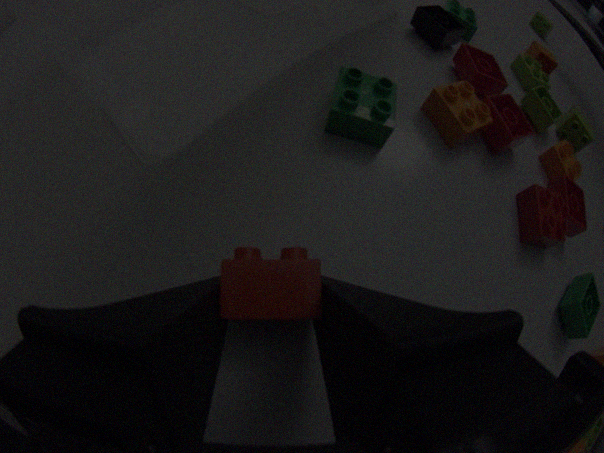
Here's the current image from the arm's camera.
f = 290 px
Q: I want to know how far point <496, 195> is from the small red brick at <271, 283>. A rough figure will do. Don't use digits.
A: Six inches
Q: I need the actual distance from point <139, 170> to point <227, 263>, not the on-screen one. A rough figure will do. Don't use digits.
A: Three inches
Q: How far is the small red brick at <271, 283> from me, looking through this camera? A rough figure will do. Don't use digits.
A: Three inches
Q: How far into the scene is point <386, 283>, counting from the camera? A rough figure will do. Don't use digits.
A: Five inches
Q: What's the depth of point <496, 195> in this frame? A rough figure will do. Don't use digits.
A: Six inches
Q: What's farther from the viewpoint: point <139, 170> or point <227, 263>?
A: Point <139, 170>
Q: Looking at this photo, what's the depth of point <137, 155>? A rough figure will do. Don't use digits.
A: Five inches
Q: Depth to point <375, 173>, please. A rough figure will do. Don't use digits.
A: Five inches
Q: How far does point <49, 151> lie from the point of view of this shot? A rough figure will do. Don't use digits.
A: Five inches
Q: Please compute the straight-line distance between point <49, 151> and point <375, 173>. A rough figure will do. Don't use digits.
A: Seven inches
